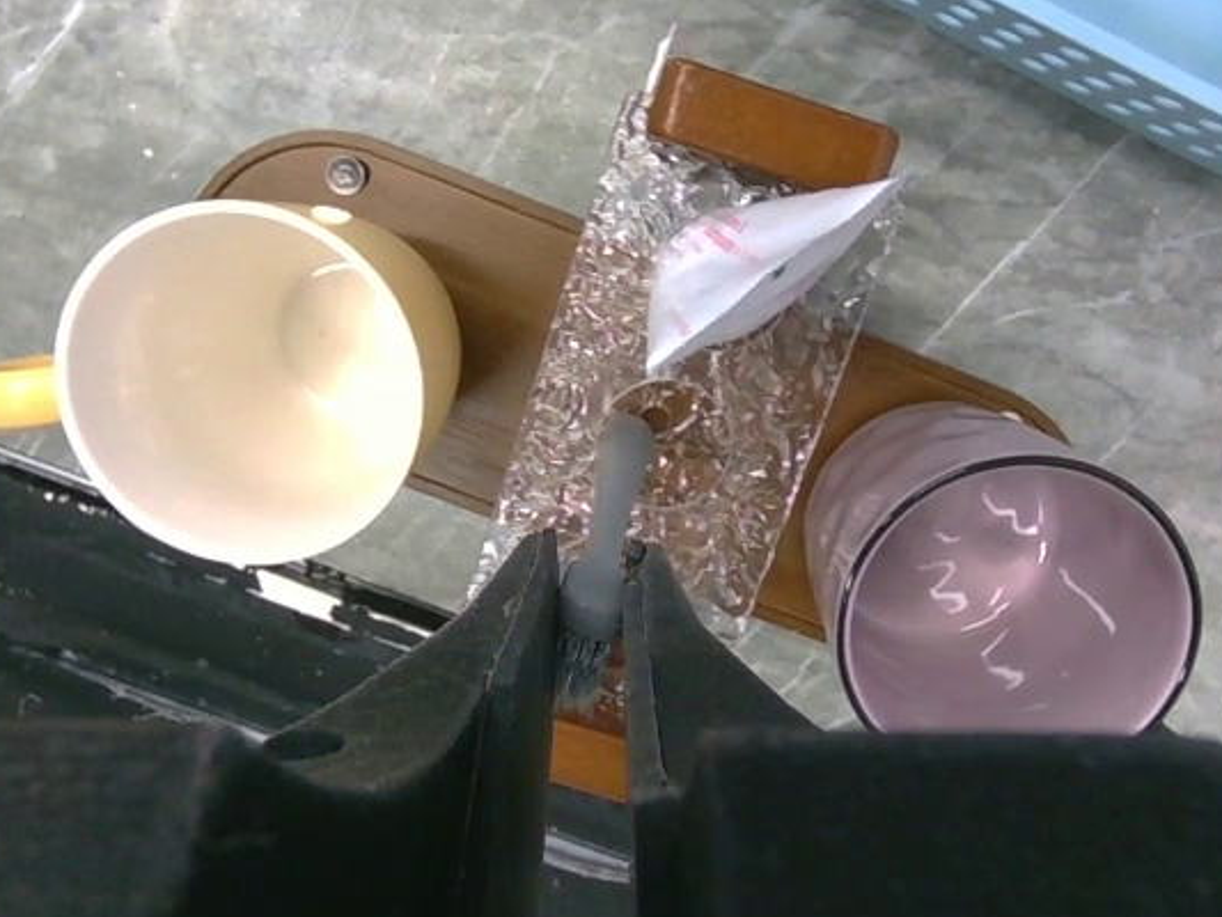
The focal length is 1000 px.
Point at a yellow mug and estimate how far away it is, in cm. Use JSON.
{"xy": [244, 379], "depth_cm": 27.9}
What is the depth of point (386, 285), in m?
0.212
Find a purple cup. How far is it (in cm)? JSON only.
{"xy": [1000, 565], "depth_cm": 32.1}
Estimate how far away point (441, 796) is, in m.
0.062
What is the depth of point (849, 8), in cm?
31.9
